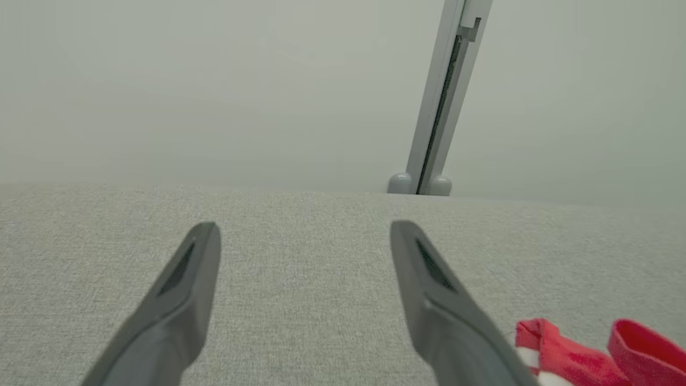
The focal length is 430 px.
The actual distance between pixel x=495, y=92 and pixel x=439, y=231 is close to 44cm.
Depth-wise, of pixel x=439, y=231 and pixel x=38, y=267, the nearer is pixel x=38, y=267.
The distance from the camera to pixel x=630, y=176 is 84cm.
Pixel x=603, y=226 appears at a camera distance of 42cm.
